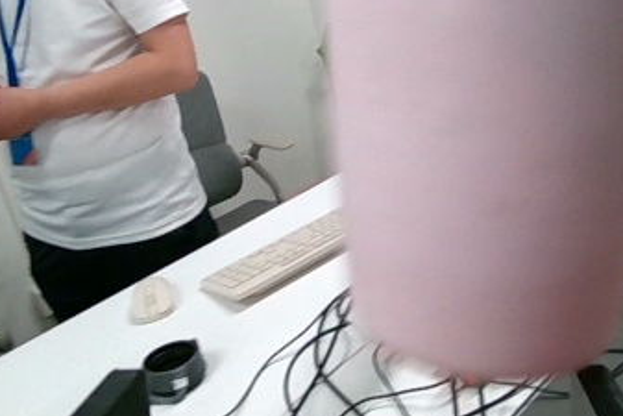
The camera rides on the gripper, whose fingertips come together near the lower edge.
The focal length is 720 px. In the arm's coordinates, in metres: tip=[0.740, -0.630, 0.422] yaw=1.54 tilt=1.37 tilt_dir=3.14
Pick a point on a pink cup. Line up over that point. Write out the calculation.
Pink cup: pixel (514, 48)
Going straight down, the gripper lands at: (362, 411)
Gap right in the image ≈ 0.042 m
Gap up in the image ≈ -0.022 m, ignoring height (the point only appears above the landing spot because of the viewpoint)
Image right, in the arm's axes = (cos(yaw), sin(yaw)) = (cos(1.54), sin(1.54)) = (0.031, 1.000)
Image up, in the arm's axes = (-sin(yaw), cos(yaw)) = (-1.000, 0.031)
Move = gap right × image right + gap up × image up = 0.042 × (0.031, 1.000) + (-0.022) × (-1.000, 0.031) = (0.023, 0.041) m
New position = tip + move = (0.740, -0.630) + (0.023, 0.041) = (0.763, -0.589) m
Length of the move = √(0.023² + 0.041²) = 0.047 m
Lined up already (within 0.02 m)? 0.047 ≥ 0.02, so no
